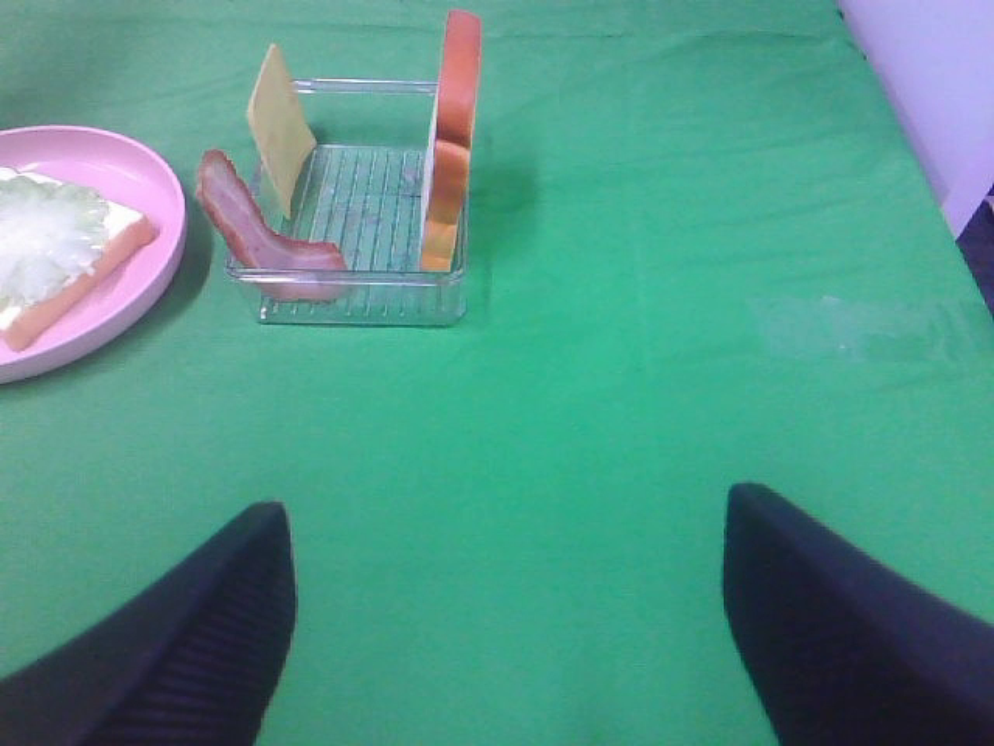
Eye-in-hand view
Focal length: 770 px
Prompt: How far off is the bacon strip seen at (233, 210) from the hand's fingertips? Round it.
Response: about 36 centimeters

